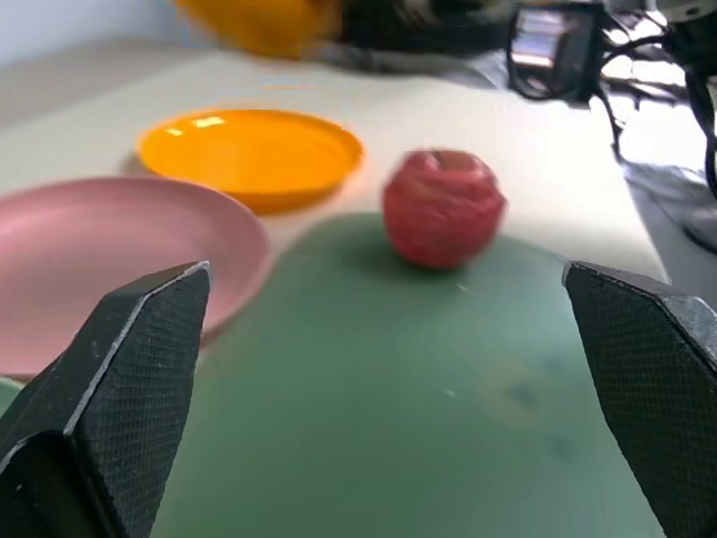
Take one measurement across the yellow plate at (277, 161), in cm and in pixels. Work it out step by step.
Real size ≈ 18.3 cm
Opposite edges: (142, 161), (360, 161)
Apparent size = 360 - 142 = 218 px
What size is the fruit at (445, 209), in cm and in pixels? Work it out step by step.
Real size ≈ 7.4 cm
Opposite edges: (383, 209), (504, 209)
Apparent size = 504 - 383 = 121 px
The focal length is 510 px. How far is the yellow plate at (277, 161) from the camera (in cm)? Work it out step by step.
Depth = focal length · real size / apparent size = 510 · 18.3 / 218 = 42.8 cm
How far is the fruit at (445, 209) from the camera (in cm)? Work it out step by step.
Depth = focal length · real size / apparent size = 510 · 7.4 / 121 = 31.2 cm
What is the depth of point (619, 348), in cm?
8.1
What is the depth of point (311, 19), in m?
0.24
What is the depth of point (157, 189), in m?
0.36
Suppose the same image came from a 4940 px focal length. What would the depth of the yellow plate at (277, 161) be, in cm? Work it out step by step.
Depth = focal length · real size / apparent size = 4940 · 18.3 / 218 = 414.7 cm
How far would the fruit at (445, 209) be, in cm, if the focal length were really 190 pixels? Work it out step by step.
Depth = focal length · real size / apparent size = 190 · 7.4 / 121 = 11.6 cm
